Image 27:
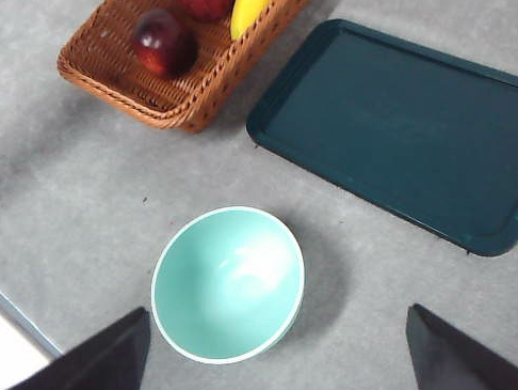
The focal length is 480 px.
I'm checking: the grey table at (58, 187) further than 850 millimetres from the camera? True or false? False
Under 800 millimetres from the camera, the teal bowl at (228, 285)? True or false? True
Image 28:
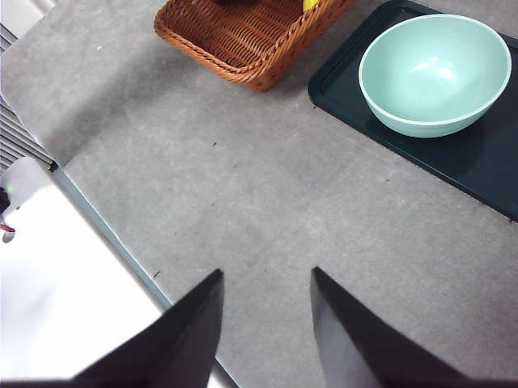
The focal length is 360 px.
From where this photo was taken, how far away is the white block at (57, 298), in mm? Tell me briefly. 401 millimetres, roughly.
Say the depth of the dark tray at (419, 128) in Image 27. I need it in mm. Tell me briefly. Estimated at 427 millimetres.
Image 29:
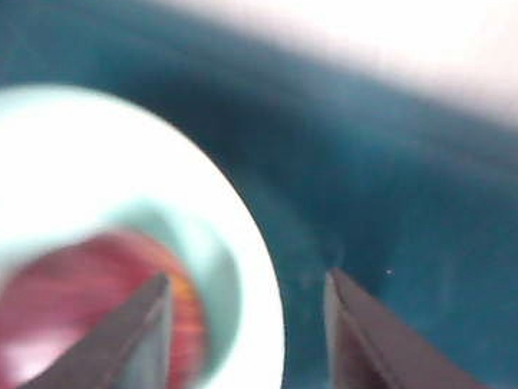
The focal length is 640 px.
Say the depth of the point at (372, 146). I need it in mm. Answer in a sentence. The camera is 206 millimetres from the point at (372, 146).
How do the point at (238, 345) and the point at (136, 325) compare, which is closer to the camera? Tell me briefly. Should be the point at (136, 325).
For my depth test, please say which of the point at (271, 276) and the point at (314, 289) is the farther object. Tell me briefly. Probably the point at (314, 289).
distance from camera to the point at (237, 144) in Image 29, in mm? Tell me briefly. Approximately 215 millimetres.
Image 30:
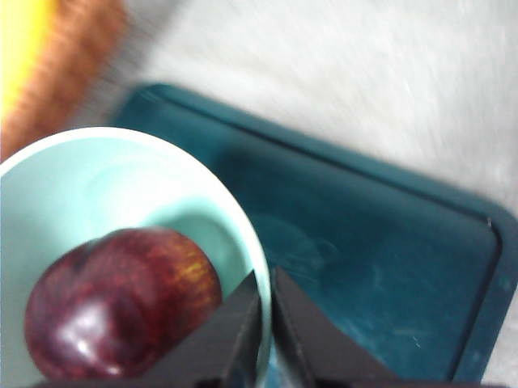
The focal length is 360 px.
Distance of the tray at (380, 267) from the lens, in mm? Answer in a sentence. The depth is 203 millimetres.
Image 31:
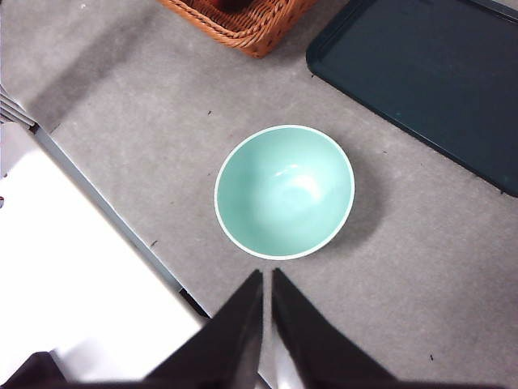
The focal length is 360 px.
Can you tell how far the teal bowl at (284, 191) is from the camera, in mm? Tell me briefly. 358 millimetres or so.
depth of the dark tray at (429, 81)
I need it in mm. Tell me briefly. 360 millimetres, roughly.
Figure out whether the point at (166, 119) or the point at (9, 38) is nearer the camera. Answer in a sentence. The point at (166, 119) is in front.
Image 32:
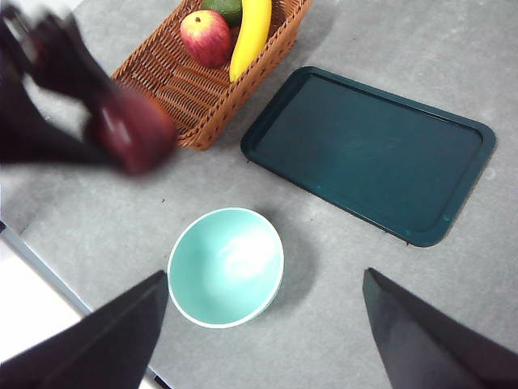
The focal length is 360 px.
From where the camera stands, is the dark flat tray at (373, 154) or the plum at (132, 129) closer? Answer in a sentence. I'd say the plum.
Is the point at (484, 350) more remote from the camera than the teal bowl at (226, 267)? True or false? False
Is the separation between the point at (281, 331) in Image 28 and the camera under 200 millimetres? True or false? False
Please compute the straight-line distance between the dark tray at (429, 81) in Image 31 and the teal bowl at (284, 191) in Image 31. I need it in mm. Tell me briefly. 179 millimetres
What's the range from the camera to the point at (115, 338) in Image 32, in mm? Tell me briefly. Around 87 millimetres.
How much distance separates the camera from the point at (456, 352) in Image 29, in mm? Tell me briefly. 199 millimetres from the camera.
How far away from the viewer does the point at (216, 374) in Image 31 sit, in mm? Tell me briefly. Roughly 68 millimetres from the viewpoint.
